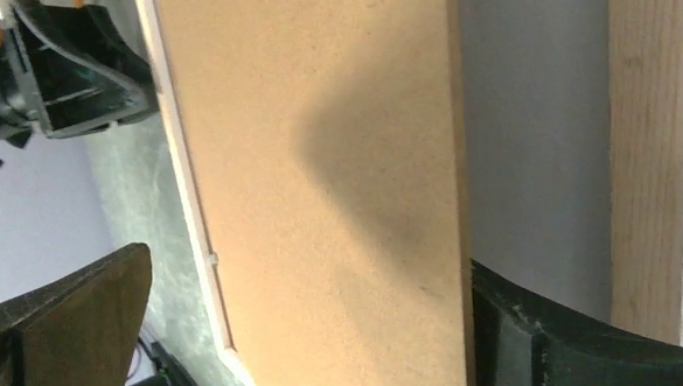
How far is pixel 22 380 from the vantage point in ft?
0.26

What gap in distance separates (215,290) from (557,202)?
0.30m

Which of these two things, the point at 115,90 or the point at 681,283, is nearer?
the point at 681,283

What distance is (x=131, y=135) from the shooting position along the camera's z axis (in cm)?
54.6

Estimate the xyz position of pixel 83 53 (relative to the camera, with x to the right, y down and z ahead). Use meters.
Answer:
(-0.196, -0.107, 0.371)

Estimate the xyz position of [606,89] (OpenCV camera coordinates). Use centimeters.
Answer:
(6.7, -2.6, 13.2)

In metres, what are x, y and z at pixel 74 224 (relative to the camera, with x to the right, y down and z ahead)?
(-0.463, 0.054, 0.846)

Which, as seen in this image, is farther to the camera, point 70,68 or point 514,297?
point 70,68

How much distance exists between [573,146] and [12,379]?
0.462 feet

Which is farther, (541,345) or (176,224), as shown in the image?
(176,224)

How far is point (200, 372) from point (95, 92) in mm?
366

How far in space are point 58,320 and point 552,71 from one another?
0.444ft

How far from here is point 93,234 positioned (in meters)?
0.87

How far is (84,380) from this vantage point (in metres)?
0.10

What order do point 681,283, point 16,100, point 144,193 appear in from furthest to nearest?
point 144,193 → point 16,100 → point 681,283

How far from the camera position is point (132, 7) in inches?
16.45

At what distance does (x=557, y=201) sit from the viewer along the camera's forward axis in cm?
15.2

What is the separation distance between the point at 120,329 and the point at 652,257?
133 mm

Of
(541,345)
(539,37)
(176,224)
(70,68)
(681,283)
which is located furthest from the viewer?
(176,224)

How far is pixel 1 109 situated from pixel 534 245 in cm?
41.9

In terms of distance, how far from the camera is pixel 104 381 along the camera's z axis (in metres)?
0.11

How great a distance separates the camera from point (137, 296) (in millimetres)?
137

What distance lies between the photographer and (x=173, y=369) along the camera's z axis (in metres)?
0.68
